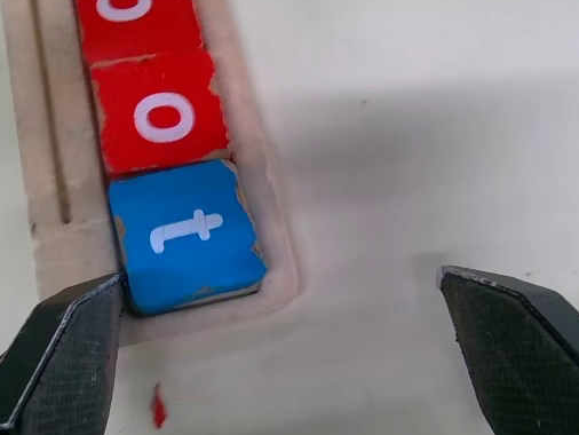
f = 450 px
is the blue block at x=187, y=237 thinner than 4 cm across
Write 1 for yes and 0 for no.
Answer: 1
